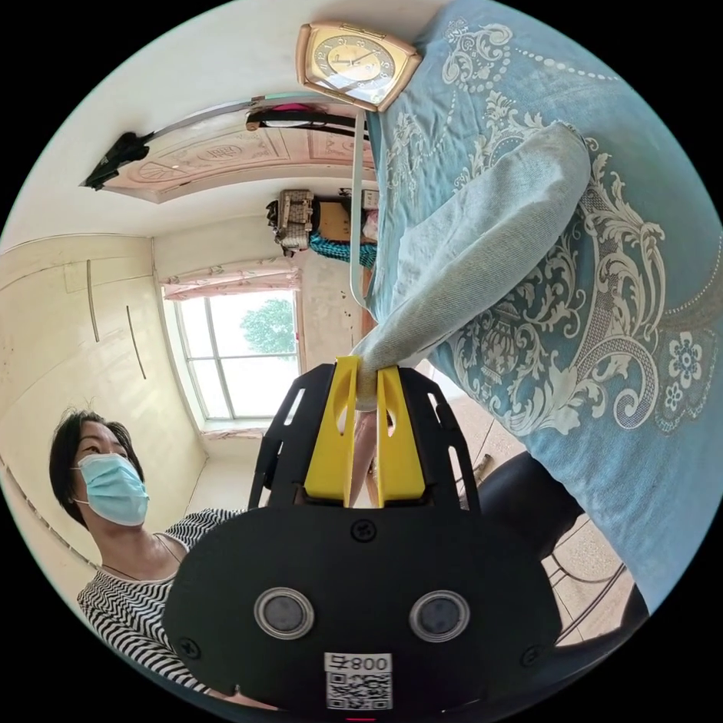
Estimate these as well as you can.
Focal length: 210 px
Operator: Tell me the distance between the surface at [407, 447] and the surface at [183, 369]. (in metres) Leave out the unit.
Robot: 4.442
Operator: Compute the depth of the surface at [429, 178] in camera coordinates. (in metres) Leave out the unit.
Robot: 0.388
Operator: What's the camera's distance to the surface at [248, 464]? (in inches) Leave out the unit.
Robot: 143.1
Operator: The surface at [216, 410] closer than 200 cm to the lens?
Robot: no
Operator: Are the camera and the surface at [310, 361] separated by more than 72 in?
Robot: yes
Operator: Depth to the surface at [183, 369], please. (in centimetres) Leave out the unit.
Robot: 310.1
